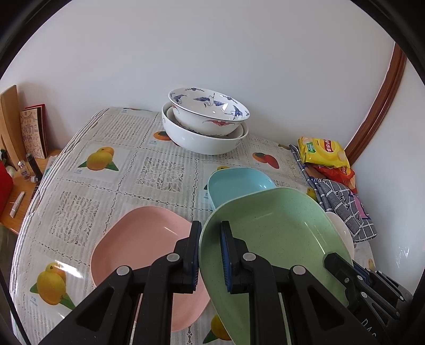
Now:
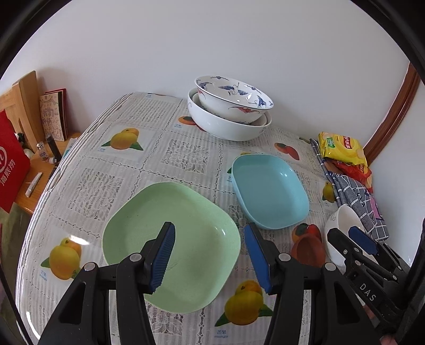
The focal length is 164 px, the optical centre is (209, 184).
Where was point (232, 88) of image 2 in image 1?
[208, 99]
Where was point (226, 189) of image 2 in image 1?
[204, 206]
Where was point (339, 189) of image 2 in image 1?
[322, 194]
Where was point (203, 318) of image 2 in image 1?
[190, 336]
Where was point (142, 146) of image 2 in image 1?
[118, 166]
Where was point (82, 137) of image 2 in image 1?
[60, 157]
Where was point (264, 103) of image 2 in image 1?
[240, 114]
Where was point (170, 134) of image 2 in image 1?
[145, 151]
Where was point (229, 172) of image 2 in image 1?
[205, 188]
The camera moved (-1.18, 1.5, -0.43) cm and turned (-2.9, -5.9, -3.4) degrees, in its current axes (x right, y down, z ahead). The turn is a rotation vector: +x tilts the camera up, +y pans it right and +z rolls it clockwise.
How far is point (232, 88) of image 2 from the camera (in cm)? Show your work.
Match in image 1: (208, 99)
Lens distortion: too large to triangulate
Depth ≈ 37.7 cm
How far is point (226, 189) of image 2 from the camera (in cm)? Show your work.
Match in image 1: (204, 206)
Lens distortion: small
Corrected for the turn = (204, 206) rotated by (2.9, 5.9, 3.4) degrees = (220, 198)
Shift in y = 198 - 189 = 9 px, too small to triangulate
Depth ≈ 27.1 cm
